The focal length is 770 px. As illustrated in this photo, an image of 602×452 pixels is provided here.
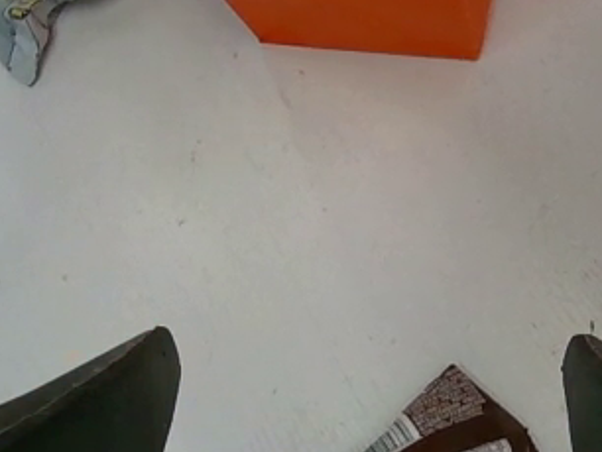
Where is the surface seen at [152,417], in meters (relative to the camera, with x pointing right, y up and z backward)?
(-0.026, -0.034, -0.139)

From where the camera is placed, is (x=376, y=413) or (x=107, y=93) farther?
(x=107, y=93)

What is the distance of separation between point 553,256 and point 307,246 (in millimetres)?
112

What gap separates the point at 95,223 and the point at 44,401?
0.30m

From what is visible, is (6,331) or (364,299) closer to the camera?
(364,299)

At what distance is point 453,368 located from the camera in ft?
1.04

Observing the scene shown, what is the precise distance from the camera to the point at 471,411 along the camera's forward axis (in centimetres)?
30.1

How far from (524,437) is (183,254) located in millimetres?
181

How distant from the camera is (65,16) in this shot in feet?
1.44

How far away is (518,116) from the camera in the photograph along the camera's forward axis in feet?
1.13

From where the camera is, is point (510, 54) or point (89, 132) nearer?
point (510, 54)

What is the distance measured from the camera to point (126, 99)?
41.4 cm

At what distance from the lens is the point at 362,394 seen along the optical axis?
0.34 m

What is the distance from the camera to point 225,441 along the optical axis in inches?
13.74

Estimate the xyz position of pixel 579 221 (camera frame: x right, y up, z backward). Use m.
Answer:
(0.121, 0.002, -0.324)

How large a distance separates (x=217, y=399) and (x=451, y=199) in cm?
14.0

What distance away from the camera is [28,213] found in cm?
41.5

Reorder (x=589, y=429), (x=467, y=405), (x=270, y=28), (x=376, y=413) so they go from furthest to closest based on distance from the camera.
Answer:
(x=270, y=28)
(x=376, y=413)
(x=467, y=405)
(x=589, y=429)

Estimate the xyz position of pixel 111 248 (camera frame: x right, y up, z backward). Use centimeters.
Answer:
(-9.2, -1.2, -39.4)

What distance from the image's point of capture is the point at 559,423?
305 mm

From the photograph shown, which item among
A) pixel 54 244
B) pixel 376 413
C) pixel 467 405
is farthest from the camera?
pixel 54 244

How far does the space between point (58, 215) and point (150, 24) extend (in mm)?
110

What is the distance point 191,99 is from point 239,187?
0.06m
